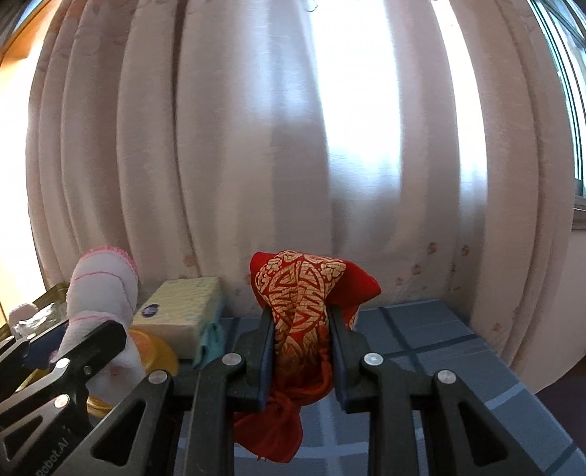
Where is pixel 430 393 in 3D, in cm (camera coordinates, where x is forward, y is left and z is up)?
(5.8, -4.4, -4.9)

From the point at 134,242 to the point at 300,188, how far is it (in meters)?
0.247

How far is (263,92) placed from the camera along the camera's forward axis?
240mm

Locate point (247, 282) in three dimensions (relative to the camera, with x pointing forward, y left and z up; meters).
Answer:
(0.325, 0.062, -0.059)

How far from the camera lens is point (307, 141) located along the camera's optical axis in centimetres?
26.1

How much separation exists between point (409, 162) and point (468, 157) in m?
0.101

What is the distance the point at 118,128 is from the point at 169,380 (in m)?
0.336

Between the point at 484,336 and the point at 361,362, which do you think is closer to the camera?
the point at 361,362

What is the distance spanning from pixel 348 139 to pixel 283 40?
5.81 inches

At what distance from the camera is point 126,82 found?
23.0 cm

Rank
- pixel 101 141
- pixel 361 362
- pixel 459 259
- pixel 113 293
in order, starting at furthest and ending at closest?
pixel 459 259 > pixel 101 141 > pixel 113 293 > pixel 361 362

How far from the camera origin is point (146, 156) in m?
0.272

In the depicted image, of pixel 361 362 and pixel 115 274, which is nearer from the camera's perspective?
pixel 361 362

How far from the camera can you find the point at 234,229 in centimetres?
30.7

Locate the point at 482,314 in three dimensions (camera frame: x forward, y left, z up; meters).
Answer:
(0.228, -0.236, -0.092)

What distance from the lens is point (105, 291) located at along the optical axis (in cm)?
11.1

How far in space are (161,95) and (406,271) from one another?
41.1cm

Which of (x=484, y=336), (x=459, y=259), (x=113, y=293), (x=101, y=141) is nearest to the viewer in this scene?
(x=113, y=293)

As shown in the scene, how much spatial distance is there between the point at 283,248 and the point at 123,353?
22.4cm

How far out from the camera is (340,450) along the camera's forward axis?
0.128 metres

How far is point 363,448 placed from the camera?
12.8cm

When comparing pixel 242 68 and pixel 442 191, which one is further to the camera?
pixel 442 191

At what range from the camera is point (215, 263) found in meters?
0.332
